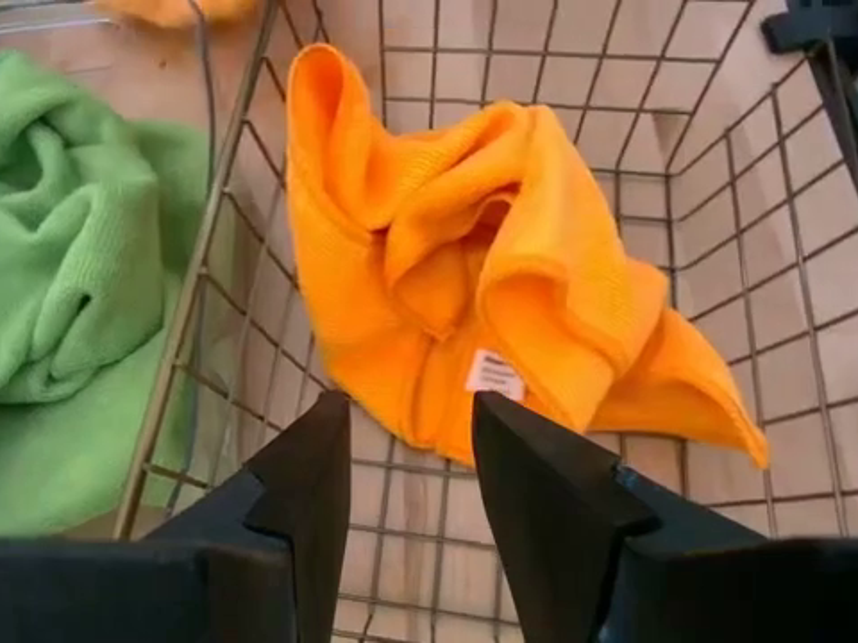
The planar move that aligns the end effector with the green towel seen at column 20, row 199 is 14 cm left and 3 cm up.
The green towel seen at column 20, row 199 sits 23 cm from the camera.
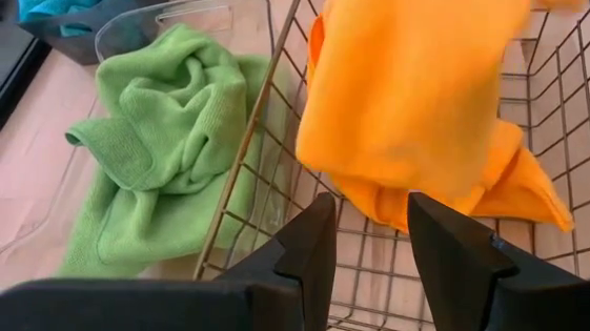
The planar move that aligns the end effector with the green towel seen at column 179, row 88 is 15 cm left and 1 cm up.
The green towel seen at column 179, row 88 sits 29 cm from the camera.
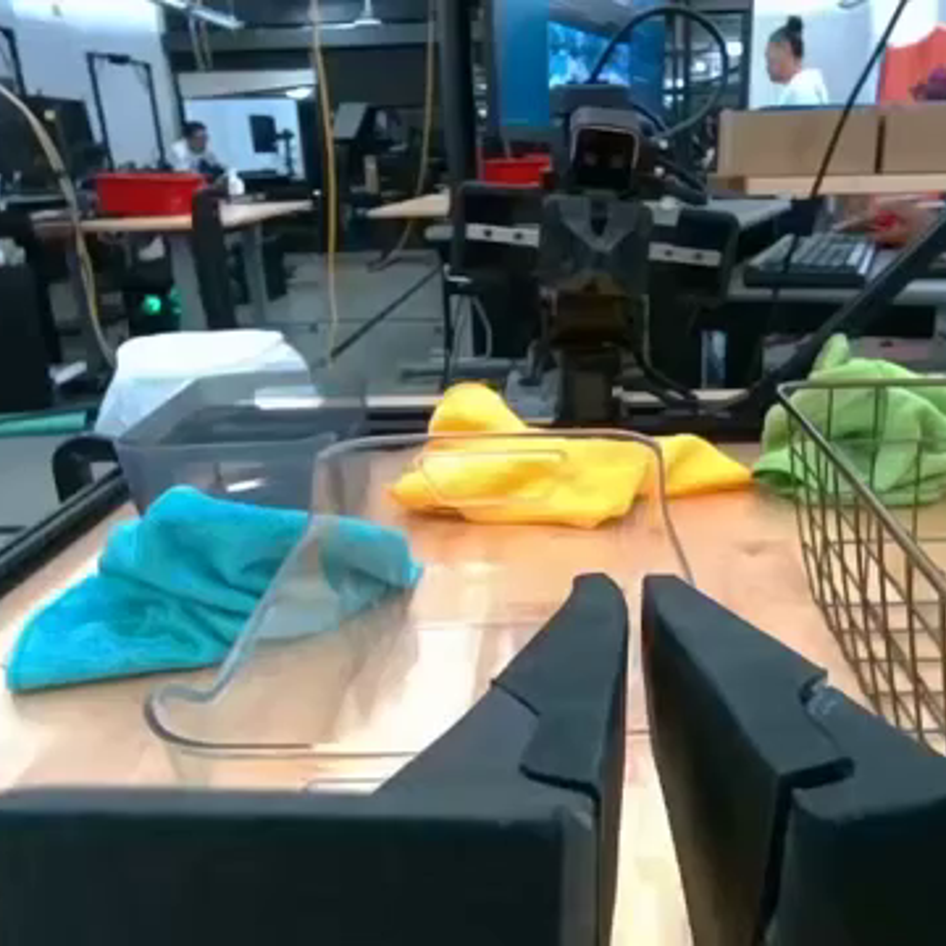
The teal towel seen at column 148, row 618 sits 44 cm from the camera.
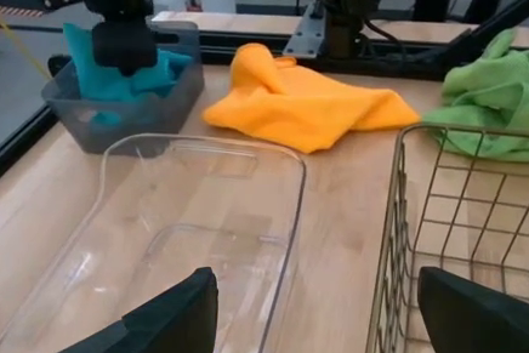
The green towel seen at column 523, row 91 sits 37 cm from the camera.
